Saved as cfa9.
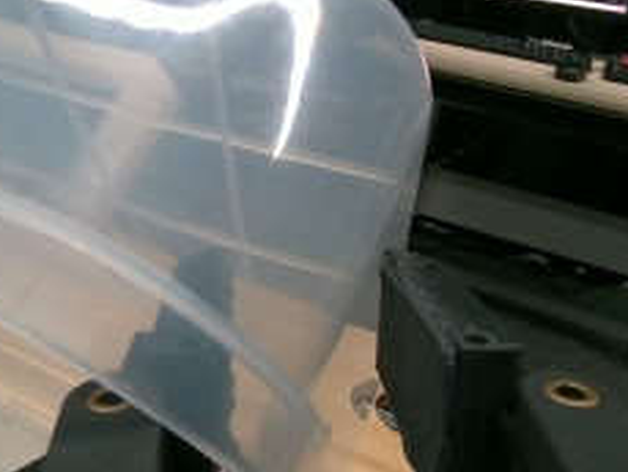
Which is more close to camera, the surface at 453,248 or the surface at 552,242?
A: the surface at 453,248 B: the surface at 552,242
B: the surface at 552,242
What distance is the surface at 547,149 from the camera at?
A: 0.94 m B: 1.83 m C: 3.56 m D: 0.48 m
B: 1.83 m
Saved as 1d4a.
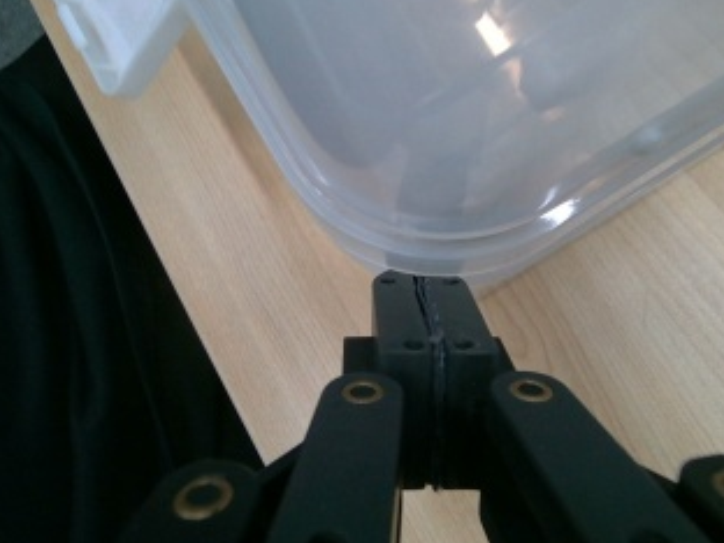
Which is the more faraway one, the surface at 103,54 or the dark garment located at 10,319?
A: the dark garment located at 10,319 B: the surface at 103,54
A: the dark garment located at 10,319
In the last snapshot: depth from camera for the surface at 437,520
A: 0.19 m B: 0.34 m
A: 0.19 m
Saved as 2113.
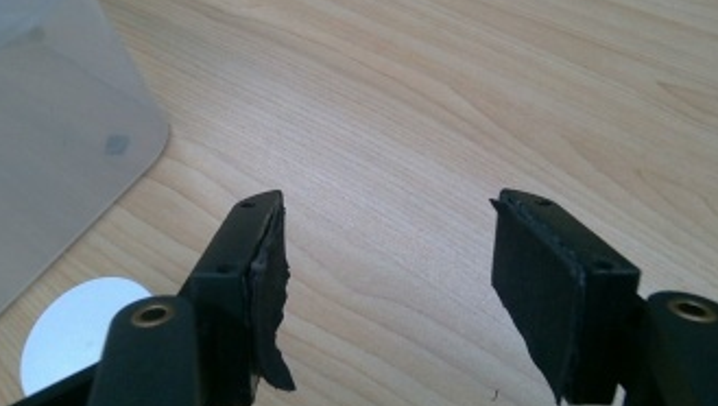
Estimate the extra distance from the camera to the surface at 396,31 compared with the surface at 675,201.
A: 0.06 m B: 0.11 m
A: 0.06 m
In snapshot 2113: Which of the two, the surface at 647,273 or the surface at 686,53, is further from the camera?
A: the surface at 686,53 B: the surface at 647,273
A: the surface at 686,53
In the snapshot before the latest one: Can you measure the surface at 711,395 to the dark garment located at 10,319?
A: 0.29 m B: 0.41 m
A: 0.29 m
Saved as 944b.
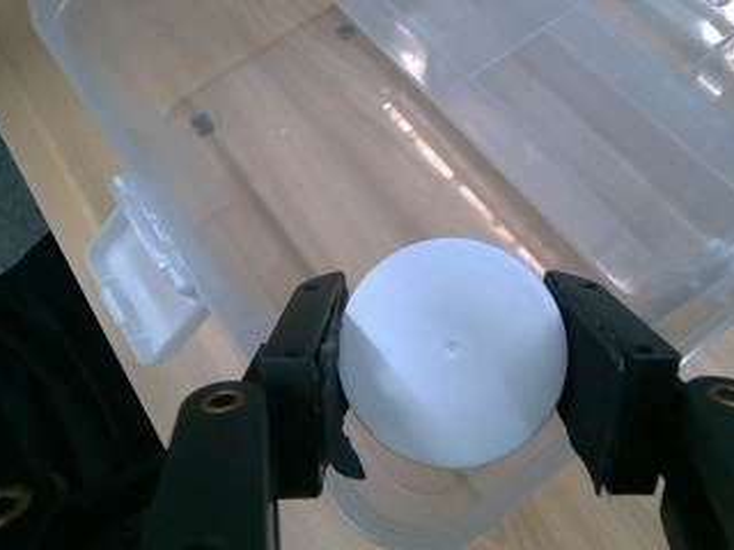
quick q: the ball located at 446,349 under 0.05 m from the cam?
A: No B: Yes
A: No
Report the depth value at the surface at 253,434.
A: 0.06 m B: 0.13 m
A: 0.06 m
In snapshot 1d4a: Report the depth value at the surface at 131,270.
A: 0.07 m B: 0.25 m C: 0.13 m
B: 0.25 m
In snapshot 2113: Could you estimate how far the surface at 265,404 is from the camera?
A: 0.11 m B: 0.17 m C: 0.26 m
B: 0.17 m
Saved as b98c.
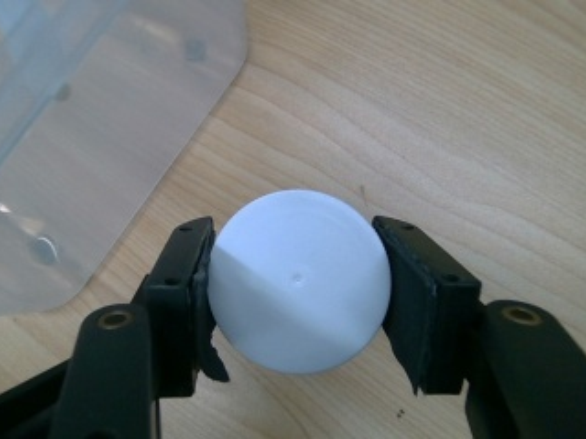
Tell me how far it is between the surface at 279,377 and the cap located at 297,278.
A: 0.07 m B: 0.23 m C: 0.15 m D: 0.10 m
D: 0.10 m
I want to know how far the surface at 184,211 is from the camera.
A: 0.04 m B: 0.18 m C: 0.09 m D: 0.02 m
B: 0.18 m
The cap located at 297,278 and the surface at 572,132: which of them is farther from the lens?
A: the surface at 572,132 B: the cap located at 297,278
A: the surface at 572,132
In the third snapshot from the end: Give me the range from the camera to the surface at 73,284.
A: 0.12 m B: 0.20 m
B: 0.20 m
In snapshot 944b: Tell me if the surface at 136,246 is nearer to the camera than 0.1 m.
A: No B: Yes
A: No
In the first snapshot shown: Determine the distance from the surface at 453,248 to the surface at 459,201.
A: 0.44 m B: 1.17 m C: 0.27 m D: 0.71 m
A: 0.44 m
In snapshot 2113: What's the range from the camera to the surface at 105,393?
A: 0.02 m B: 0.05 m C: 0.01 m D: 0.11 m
B: 0.05 m
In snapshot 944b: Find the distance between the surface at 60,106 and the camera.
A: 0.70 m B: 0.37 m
B: 0.37 m
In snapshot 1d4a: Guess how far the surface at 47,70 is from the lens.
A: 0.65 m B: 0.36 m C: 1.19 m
B: 0.36 m
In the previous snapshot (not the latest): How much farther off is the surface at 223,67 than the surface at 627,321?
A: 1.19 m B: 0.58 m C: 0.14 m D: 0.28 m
D: 0.28 m
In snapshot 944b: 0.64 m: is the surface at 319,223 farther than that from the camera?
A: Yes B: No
B: No
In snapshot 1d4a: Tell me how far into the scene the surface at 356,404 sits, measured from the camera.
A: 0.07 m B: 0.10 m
A: 0.07 m
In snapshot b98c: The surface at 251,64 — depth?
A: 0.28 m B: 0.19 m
B: 0.19 m
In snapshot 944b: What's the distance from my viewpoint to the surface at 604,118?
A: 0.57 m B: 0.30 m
B: 0.30 m
